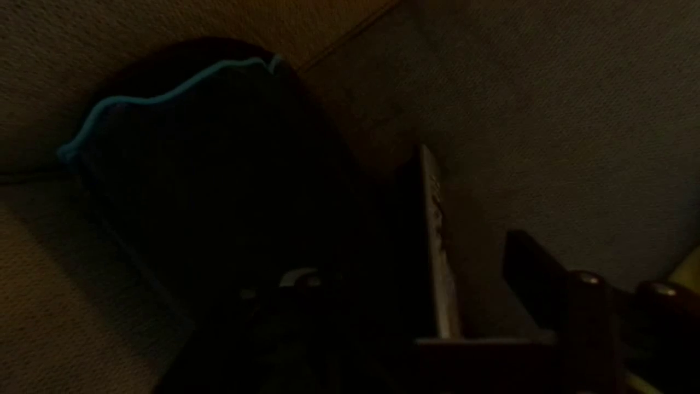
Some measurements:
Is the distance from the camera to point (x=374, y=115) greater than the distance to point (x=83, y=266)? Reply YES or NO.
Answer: YES
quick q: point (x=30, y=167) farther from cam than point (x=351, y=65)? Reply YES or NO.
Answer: NO
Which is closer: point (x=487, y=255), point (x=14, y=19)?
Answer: Point (x=14, y=19)
